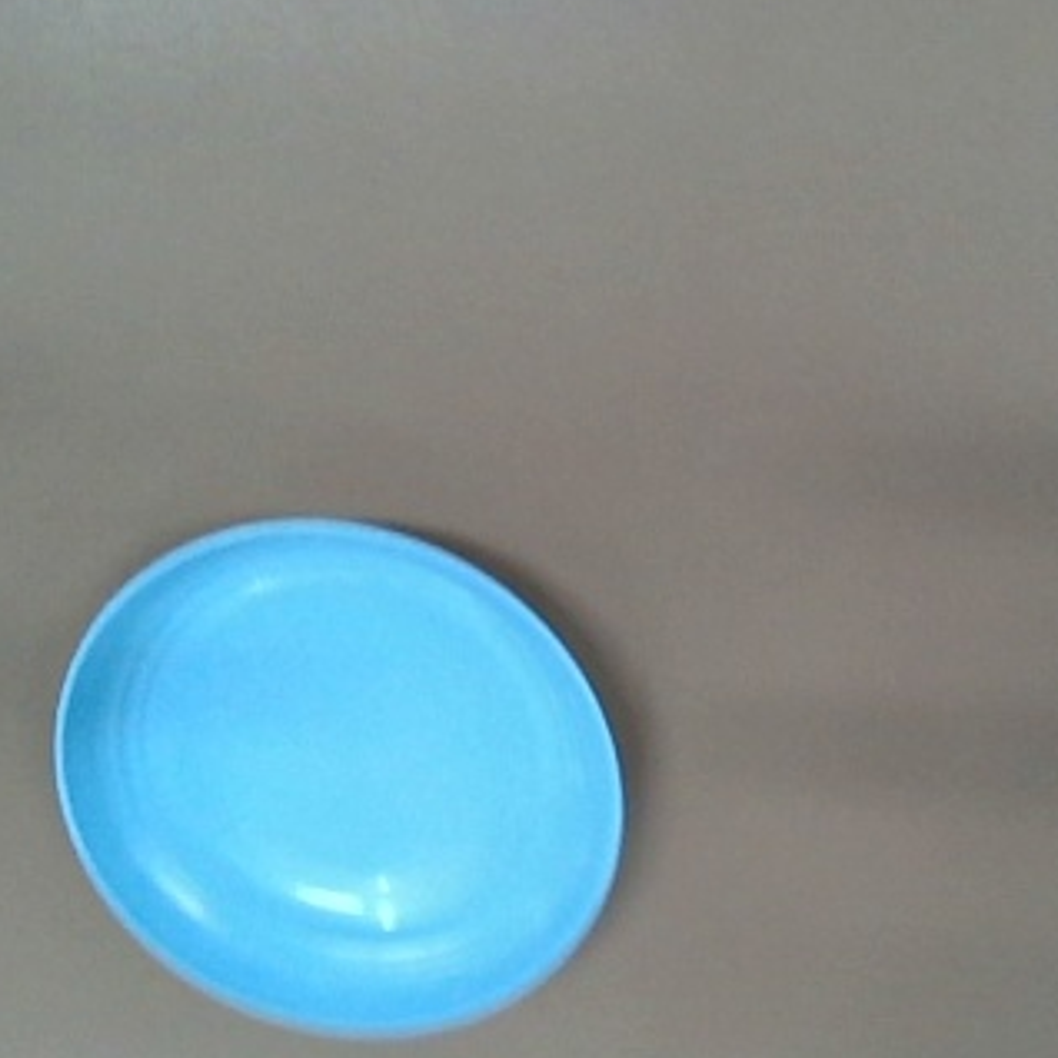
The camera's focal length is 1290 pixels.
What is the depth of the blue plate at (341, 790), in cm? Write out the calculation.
Actual size ≈ 19.8 cm
Opposite edges: (80, 649), (598, 908)
Apparent size = √((598 - 80)² + (908 - 649)²) = 579 px
Depth = focal length · actual size / apparent size = 1290 · 19.8 / 579 = 44.1 cm
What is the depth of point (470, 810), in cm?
46.6
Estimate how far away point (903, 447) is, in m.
0.415
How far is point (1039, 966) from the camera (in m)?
0.484
